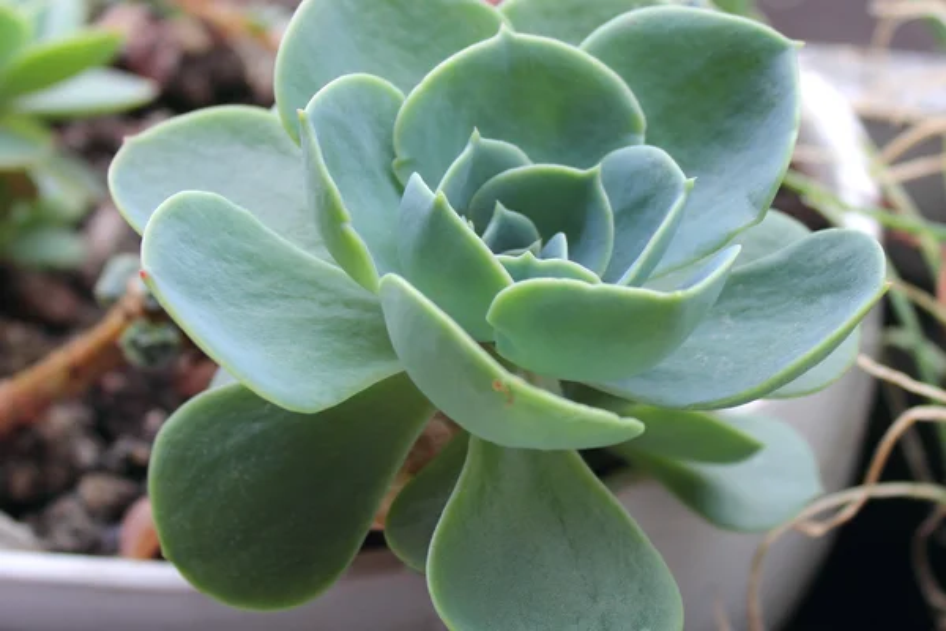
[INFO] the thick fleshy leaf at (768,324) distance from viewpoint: 0.213m
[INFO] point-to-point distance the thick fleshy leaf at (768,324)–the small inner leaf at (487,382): 0.051m
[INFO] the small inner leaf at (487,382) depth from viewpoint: 0.180m
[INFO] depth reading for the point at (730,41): 0.214m
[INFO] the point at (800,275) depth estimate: 0.215m
